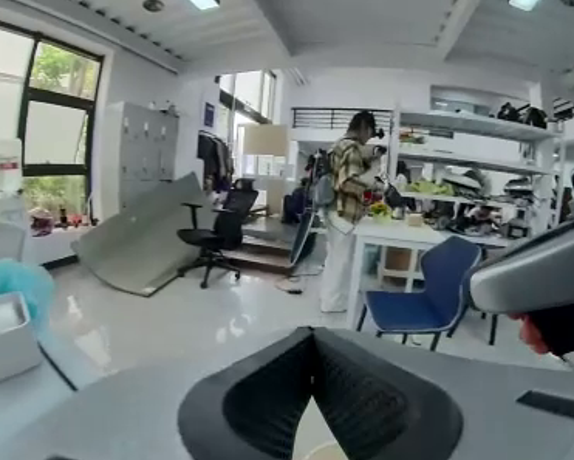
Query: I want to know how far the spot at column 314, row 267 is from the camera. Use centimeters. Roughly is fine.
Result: 284 cm from the camera.
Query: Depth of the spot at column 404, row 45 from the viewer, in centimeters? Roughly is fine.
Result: 220 cm from the camera.
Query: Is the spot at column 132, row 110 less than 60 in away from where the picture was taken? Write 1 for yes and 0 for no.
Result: 0
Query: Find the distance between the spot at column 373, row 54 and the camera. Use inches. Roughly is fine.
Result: It's roughly 93 in from the lens.
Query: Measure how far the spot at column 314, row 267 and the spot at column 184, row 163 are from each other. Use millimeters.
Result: I'd say 2394 mm.
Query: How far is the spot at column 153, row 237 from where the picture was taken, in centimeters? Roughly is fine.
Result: Around 251 cm.
